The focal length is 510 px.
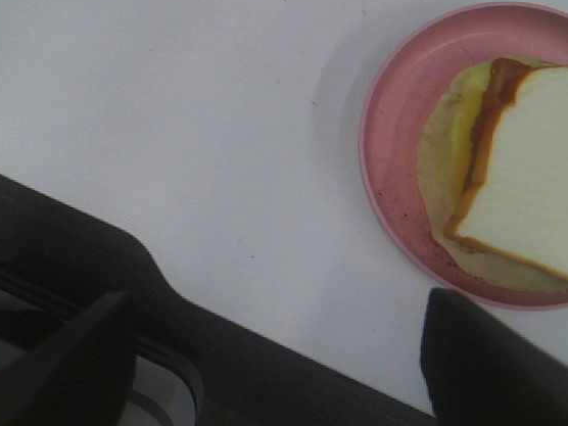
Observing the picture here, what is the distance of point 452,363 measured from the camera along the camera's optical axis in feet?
0.350

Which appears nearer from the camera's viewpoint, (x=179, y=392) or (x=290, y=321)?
(x=290, y=321)

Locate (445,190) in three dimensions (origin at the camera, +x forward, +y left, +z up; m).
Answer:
(0.338, -0.107, 0.015)

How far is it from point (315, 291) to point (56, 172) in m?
0.197

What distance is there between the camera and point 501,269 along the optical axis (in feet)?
1.116

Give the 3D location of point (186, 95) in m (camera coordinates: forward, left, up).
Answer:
(0.363, 0.070, 0.084)

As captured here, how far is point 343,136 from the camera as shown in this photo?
0.366 m

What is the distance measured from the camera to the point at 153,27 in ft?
1.205

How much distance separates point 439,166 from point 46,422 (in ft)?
1.006

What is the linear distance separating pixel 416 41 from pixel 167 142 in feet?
0.611

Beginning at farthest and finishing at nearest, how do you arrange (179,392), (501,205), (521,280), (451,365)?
(179,392), (521,280), (501,205), (451,365)

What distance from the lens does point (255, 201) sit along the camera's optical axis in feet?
1.174

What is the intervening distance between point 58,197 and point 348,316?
0.215 m

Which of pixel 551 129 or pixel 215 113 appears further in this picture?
pixel 215 113

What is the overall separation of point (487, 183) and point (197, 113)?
19.9cm

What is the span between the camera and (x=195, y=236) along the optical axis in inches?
13.92

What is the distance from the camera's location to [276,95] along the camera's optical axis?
1.204 ft

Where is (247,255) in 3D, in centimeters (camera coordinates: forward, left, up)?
(35.3, 2.5, -3.0)

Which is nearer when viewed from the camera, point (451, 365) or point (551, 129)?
point (451, 365)

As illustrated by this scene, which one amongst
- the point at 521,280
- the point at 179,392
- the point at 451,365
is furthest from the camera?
the point at 179,392

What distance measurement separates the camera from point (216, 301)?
0.349 metres

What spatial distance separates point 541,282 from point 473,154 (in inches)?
3.76

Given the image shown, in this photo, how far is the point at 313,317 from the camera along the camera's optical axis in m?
0.351
